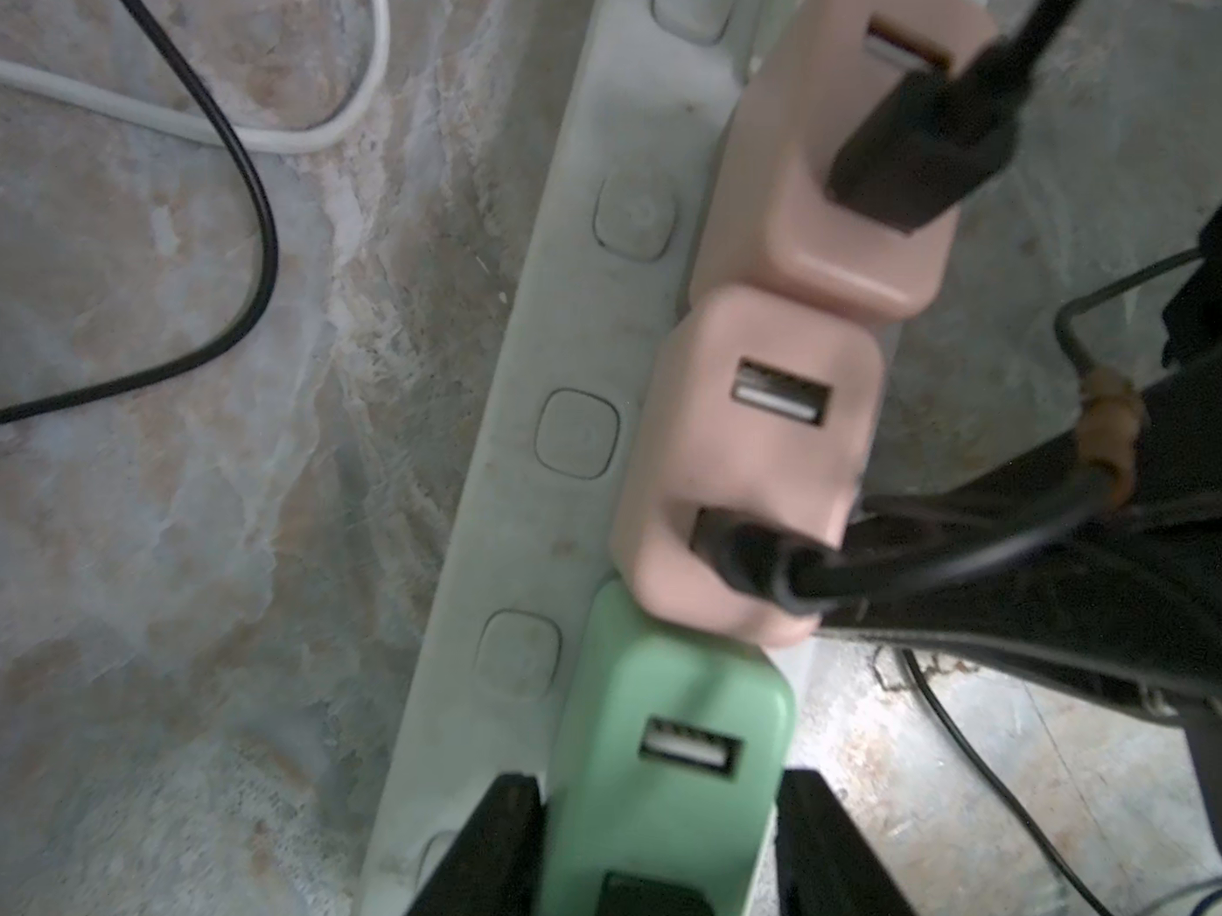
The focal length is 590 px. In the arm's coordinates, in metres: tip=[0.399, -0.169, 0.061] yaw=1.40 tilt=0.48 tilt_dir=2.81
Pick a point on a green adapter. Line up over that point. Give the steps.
Green adapter: pixel (672, 743)
Spot straight below the gripper: (661, 795)
Error right in the picture ≈ 0.000 m
Error up in the picture ≈ 0.017 m
Picture right, in the arm's axes = (cos(yaw), sin(yaw)) = (cos(1.40), sin(1.40)) = (0.170, 0.985)
Picture up, in the arm's axes = (-sin(yaw), cos(yaw)) = (-0.985, 0.170)
Move = error right · picture right + error up · picture up = 0.000 · (0.170, 0.985) + 0.017 · (-0.985, 0.170) = (-0.017, 0.003) m
Goal = tip + move = (0.399, -0.169) + (-0.017, 0.003) = (0.382, -0.166) m
Length of the move = √((-0.017)² + 0.003²) = 0.017 m
Lined up before moving (within 0.02 m)? 0.017 < 0.02, so yes
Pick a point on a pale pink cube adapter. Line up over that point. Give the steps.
Pale pink cube adapter: pixel (759, 415)
Spot straight below the gripper: (661, 795)
Error right in the picture ≈ 0.011 m
Error up in the picture ≈ 0.056 m
Picture right, in the arm's axes = (cos(yaw), sin(yaw)) = (cos(1.40), sin(1.40)) = (0.170, 0.985)
Picture up, in the arm's axes = (-sin(yaw), cos(yaw)) = (-0.985, 0.170)
Move = error right · picture right + error up · picture up = 0.011 · (0.170, 0.985) + 0.056 · (-0.985, 0.170) = (-0.053, 0.020) m
Goal = tip + move = (0.399, -0.169) + (-0.053, 0.020) = (0.346, -0.149) m
Length of the move = √((-0.053)² + 0.020²) = 0.057 m
Lined up before moving (within 0.02 m)? 0.057 ≥ 0.02, so no
